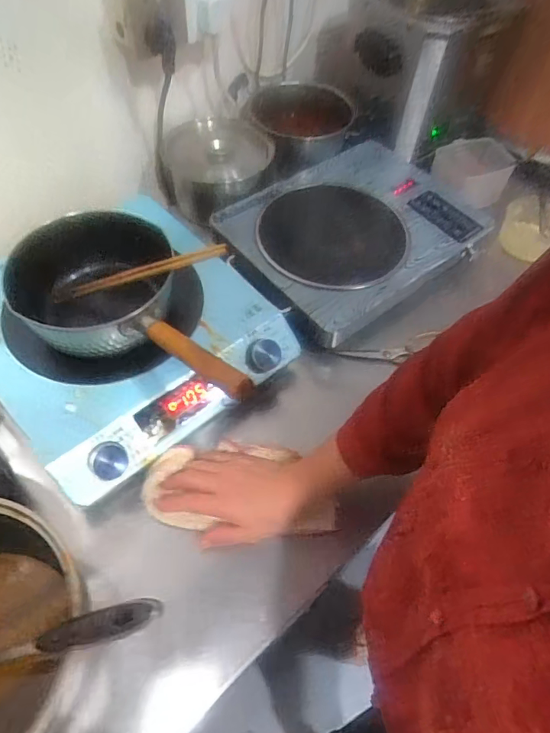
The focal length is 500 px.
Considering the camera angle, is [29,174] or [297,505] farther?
[29,174]

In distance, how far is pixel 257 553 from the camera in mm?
548

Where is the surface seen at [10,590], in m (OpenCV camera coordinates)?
(-0.268, 0.227, 0.506)

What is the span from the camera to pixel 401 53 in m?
0.747

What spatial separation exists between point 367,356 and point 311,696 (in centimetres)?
86.1

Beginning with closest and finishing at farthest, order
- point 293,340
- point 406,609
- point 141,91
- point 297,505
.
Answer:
point 406,609
point 297,505
point 293,340
point 141,91

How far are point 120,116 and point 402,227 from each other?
0.447m

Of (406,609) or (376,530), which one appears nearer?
(406,609)

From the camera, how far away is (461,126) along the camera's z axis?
850 millimetres

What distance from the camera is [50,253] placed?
584mm

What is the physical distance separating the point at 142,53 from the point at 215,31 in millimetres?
138

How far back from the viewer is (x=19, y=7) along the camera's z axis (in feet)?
1.942

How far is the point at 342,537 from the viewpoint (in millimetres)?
557

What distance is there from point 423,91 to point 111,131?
48.9 cm

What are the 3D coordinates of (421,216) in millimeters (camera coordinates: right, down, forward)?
(221, -227, 754)

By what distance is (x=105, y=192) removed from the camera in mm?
853

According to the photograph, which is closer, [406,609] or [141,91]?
[406,609]

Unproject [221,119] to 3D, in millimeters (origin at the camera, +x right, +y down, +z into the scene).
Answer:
(-87, -400, 807)

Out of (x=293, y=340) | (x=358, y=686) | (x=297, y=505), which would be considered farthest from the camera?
(x=358, y=686)

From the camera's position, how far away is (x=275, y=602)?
20.75 inches

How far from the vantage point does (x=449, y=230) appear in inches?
29.85

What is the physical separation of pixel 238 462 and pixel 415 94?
64.3cm

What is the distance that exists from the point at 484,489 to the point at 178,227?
585mm
